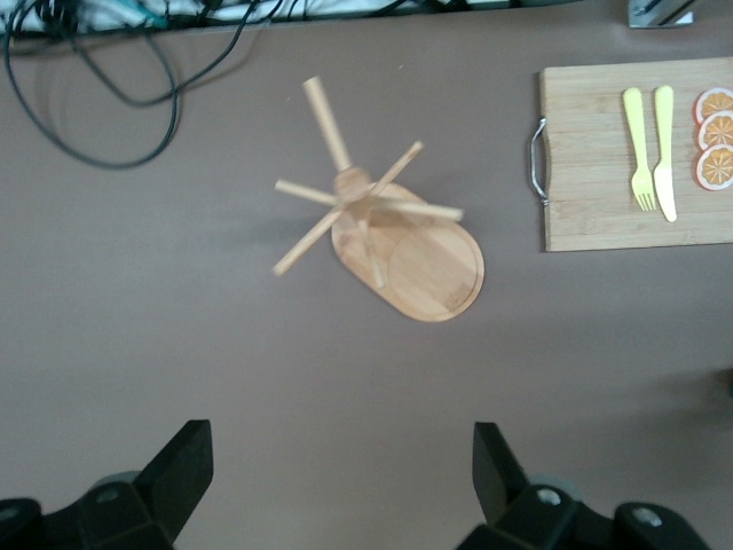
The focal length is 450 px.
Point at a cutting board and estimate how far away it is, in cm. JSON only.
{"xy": [591, 212], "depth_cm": 58.0}
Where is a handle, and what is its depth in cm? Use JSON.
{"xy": [632, 96], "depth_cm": 56.5}
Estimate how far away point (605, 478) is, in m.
0.614
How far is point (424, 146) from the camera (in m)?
0.592
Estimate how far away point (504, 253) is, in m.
0.599
